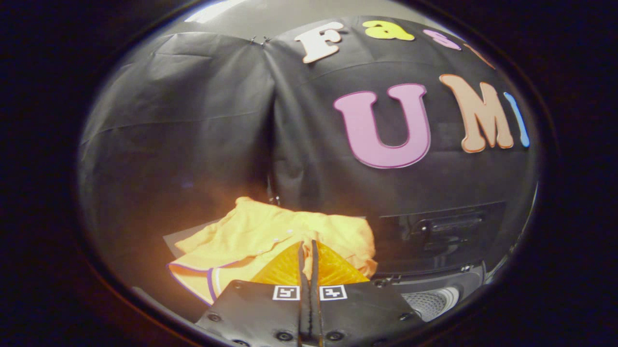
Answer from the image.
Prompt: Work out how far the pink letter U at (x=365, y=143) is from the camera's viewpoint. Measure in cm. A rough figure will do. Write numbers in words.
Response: Forty-six centimetres

